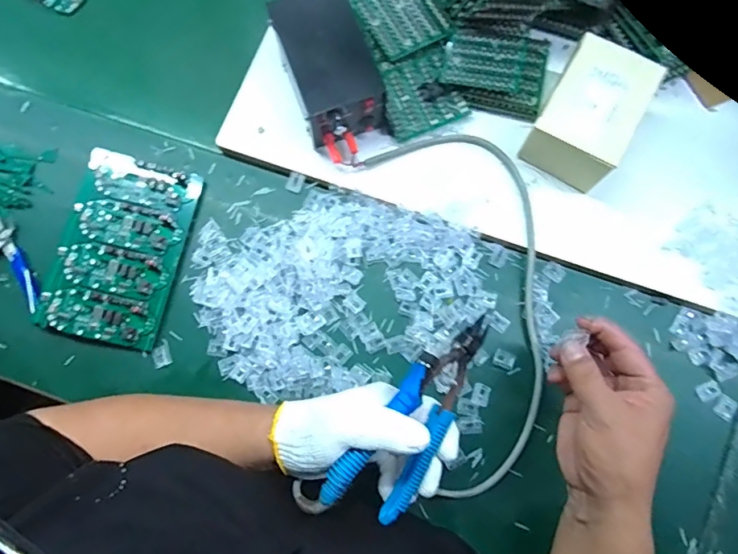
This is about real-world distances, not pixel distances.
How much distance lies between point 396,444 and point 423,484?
3.03 inches

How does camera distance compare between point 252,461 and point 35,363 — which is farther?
point 35,363

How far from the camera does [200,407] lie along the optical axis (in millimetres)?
413

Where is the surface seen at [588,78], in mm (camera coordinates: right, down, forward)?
(216, -195, 464)

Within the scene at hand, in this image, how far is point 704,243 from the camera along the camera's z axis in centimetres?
47.9

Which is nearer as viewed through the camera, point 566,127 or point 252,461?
point 252,461

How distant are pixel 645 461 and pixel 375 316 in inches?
10.18

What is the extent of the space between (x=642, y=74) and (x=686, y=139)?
0.374 feet

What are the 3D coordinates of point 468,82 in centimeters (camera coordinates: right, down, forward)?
(10.6, -20.6, 50.1)

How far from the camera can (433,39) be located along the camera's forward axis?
20.60 inches

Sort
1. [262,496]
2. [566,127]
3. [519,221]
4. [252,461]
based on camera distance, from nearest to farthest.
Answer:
1. [262,496]
2. [252,461]
3. [566,127]
4. [519,221]

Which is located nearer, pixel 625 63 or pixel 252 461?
pixel 252 461

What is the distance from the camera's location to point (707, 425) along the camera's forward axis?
46.7cm

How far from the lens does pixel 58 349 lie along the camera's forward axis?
475mm

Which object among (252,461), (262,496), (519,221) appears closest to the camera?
(262,496)

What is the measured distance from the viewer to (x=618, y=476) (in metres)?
0.335

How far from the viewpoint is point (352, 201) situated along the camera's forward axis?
506mm

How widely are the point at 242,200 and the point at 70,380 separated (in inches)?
9.80

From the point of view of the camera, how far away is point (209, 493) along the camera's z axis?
12.02 inches

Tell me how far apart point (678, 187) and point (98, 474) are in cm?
58.9

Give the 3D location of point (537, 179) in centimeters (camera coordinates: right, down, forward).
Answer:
(18.0, -10.4, 50.4)

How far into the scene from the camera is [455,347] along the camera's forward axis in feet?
1.274

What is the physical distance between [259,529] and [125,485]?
8.5cm
